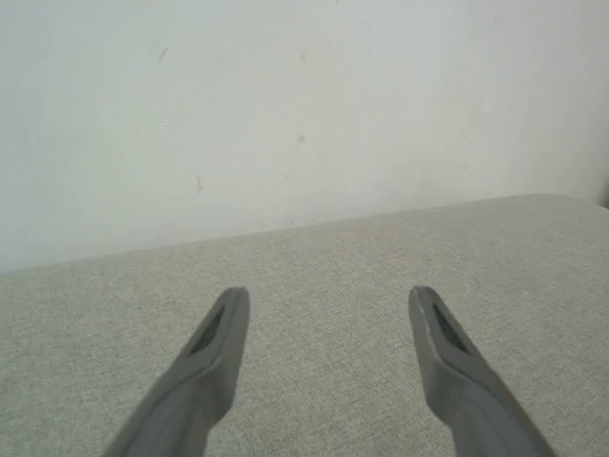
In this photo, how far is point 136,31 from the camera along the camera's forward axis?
1.243ft

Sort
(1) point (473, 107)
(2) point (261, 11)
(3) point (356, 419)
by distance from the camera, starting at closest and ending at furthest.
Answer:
1. (3) point (356, 419)
2. (2) point (261, 11)
3. (1) point (473, 107)

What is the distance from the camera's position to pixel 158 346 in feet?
0.752

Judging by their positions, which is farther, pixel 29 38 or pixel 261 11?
pixel 261 11

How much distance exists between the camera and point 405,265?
12.14 inches

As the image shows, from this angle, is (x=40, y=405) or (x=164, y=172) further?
(x=164, y=172)

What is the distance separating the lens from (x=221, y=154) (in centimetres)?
47.9

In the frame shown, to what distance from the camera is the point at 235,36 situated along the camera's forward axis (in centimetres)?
41.8

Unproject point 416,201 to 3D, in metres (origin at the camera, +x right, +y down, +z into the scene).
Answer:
(0.188, -0.045, 0.674)

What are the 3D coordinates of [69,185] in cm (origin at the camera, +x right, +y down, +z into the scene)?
(-23.2, -4.2, 42.5)

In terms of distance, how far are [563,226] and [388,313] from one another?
25.5 cm

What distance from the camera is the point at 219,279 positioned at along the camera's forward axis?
0.960 ft

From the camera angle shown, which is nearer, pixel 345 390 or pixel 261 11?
pixel 345 390

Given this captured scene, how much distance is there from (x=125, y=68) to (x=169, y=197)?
14.3 centimetres

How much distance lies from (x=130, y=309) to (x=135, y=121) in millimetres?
231

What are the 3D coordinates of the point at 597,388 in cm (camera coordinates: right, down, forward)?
(15.7, 8.6, 19.9)

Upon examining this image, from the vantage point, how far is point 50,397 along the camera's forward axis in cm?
20.0

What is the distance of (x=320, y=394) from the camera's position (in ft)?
0.651

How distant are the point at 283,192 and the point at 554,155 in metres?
0.639

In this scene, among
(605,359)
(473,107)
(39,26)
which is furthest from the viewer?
(473,107)

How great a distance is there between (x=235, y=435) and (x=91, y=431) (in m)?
0.062

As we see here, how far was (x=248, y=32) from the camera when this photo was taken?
1.381 ft

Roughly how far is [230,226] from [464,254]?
0.305 m
